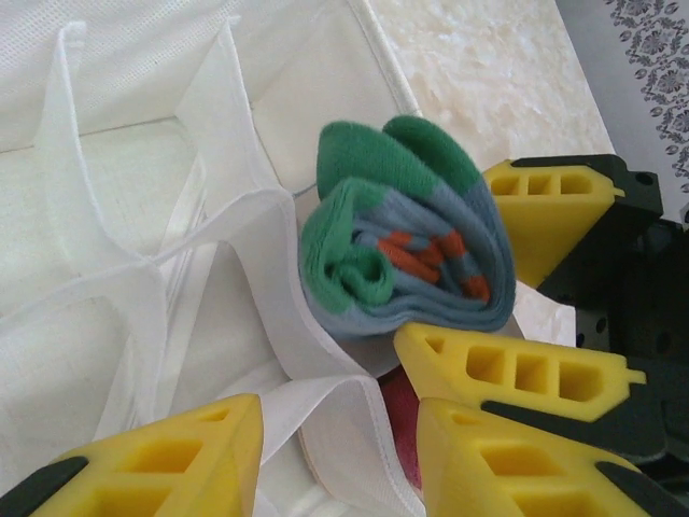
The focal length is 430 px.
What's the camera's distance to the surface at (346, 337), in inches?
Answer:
5.9 inches
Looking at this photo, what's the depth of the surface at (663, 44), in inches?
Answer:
22.8 inches
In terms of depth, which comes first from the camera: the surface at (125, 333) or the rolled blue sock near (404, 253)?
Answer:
the rolled blue sock near (404, 253)
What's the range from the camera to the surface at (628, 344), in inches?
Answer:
5.8 inches
